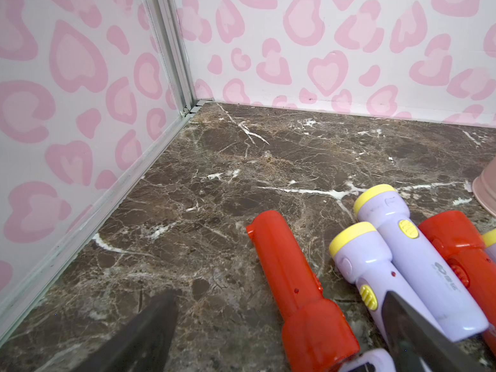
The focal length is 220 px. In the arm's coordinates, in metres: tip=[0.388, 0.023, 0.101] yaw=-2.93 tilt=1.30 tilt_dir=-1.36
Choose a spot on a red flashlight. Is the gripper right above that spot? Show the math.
Red flashlight: pixel (320, 343)
Going straight down, the gripper lands at: (276, 352)
Error right in the image ≈ 0.025 m
Error up in the image ≈ -0.003 m
Image right, in the arm's axes = (cos(yaw), sin(yaw)) = (cos(-2.93), sin(-2.93)) = (-0.978, -0.210)
Image up, in the arm's axes = (-sin(yaw), cos(yaw)) = (0.210, -0.978)
Move = error right × image right + error up × image up = 0.025 × (-0.978, -0.210) + (-0.003) × (0.210, -0.978) = (-0.025, -0.002) m
Target = tip + move = (0.388, 0.023) + (-0.025, -0.002) = (0.363, 0.021) m
Length of the move = √((-0.025)² + (-0.002)²) = 0.025 m
Lined up (within 0.02 m)? 0.025 ≥ 0.02, so no
